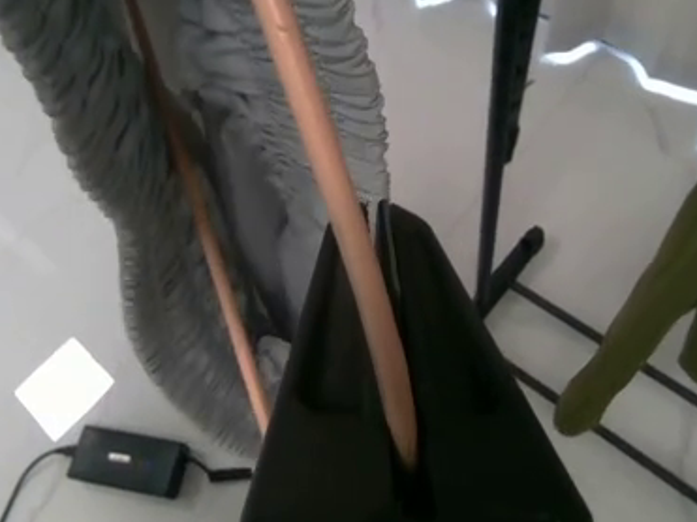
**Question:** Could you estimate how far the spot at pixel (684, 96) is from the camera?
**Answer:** 1.356 metres

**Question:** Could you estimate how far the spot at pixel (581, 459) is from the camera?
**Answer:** 1.066 metres

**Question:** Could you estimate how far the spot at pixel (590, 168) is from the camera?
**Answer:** 1.316 metres

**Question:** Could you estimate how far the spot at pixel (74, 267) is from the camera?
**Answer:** 1.335 metres

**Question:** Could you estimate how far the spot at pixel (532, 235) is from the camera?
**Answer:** 1.212 metres

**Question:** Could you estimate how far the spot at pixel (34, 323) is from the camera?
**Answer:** 1.272 metres

